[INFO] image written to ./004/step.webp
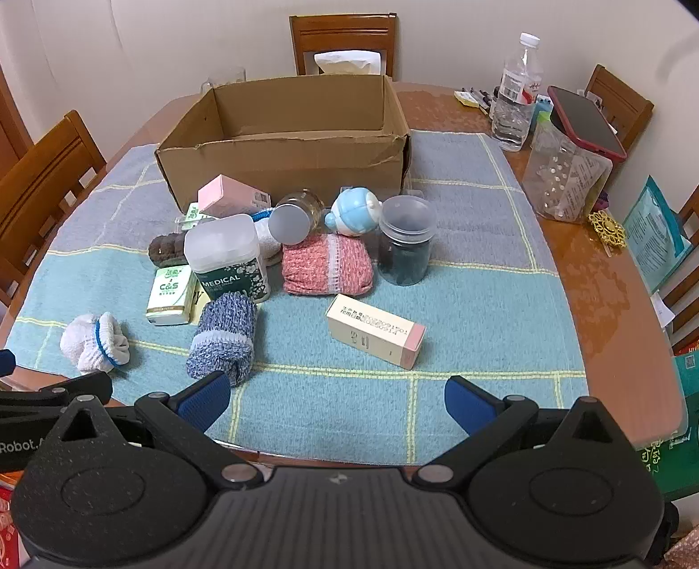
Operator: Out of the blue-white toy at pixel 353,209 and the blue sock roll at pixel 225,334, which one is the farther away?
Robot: blue-white toy
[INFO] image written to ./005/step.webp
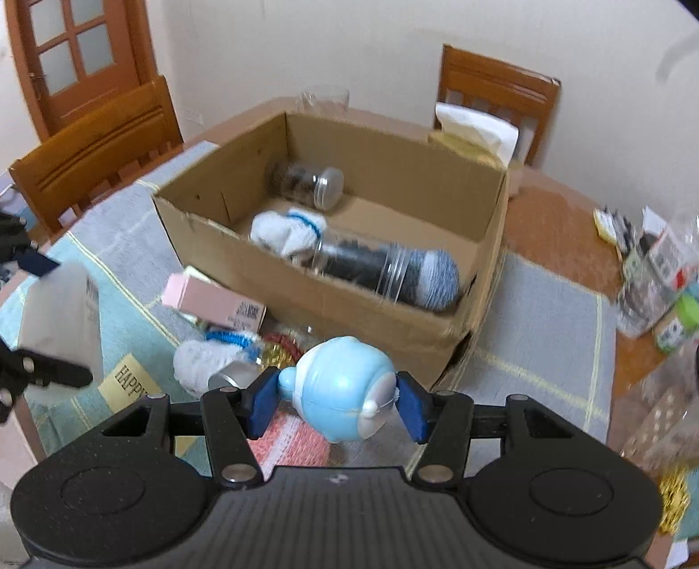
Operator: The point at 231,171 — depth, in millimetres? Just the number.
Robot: 341
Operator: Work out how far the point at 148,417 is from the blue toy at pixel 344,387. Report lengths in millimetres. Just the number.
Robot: 66
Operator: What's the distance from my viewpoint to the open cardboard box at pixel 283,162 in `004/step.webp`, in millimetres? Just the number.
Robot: 333
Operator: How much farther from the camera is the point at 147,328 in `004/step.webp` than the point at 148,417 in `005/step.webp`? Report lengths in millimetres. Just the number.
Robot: 221
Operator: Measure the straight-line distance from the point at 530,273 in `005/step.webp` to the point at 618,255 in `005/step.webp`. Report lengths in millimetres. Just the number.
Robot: 215
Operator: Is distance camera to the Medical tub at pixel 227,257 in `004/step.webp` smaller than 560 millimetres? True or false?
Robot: true
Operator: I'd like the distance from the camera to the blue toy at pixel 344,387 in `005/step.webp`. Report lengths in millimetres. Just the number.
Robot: 112
